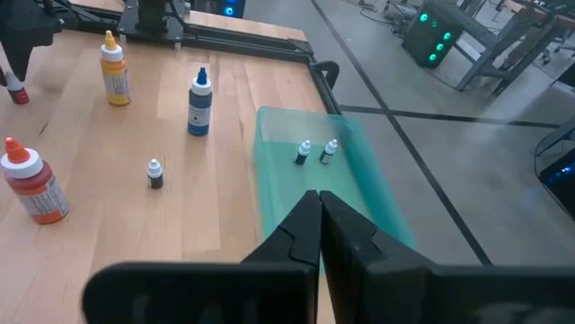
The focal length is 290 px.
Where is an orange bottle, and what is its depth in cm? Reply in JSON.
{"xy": [30, 185], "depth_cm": 28.2}
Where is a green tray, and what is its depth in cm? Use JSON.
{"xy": [355, 171], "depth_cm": 51.4}
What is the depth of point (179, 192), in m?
0.402
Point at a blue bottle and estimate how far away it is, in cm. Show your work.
Pixel: (199, 101)
Endpoints: (189, 100), (211, 101)
Span in the image = sqrt((211 - 189)^2 + (101 - 100)^2) = 22 px
Real span ≈ 3.3 cm
Depth = focal length * real span / span in the image = 290 * 3.3 / 22 = 43.5 cm
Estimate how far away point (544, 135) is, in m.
2.955
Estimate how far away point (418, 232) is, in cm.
164.4
